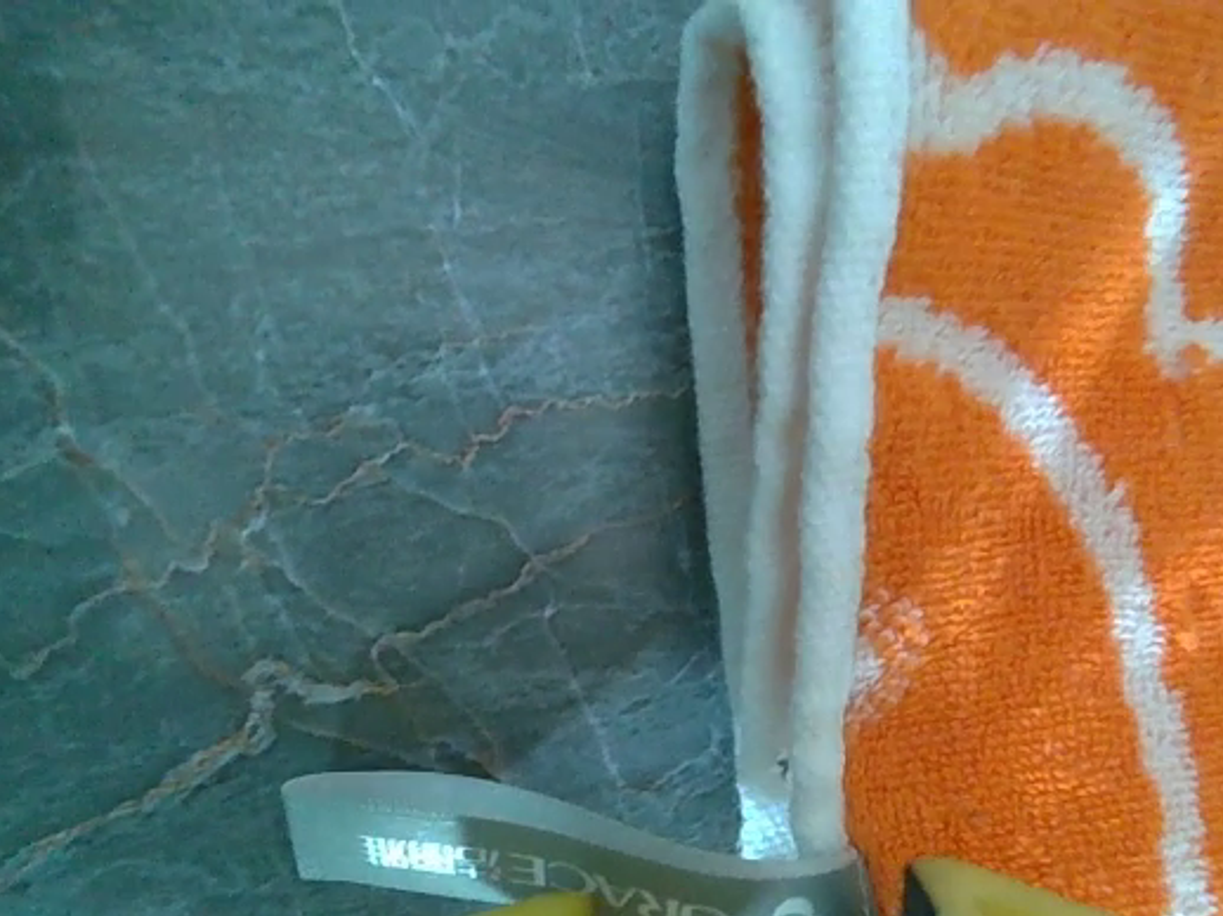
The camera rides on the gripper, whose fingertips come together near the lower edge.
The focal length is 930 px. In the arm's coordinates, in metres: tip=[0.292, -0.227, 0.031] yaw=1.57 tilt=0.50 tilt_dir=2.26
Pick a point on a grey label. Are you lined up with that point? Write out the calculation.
Grey label: at (579, 884)
Where the gripper would land: (746, 912)
Offset right in the picture ≈ -0.016 m
Offset up in the picture ≈ 0.004 m
Picture right, in the arm's axes = (cos(yaw), sin(yaw)) = (cos(1.57), sin(1.57)) = (0.001, 1.000)
Picture up, in the arm's axes = (-sin(yaw), cos(yaw)) = (-1.000, 0.001)
Move = offset right × picture right + offset up × picture up = -0.016 × (0.001, 1.000) + 0.004 × (-1.000, 0.001) = (-0.004, -0.016) m
New position = tip + move = (0.292, -0.227) + (-0.004, -0.016) = (0.288, -0.243) m
Distance to move = √((-0.004)² + (-0.016)²) = 0.016 m
Lined up (within 0.02 m)? 0.016 < 0.02, so yes
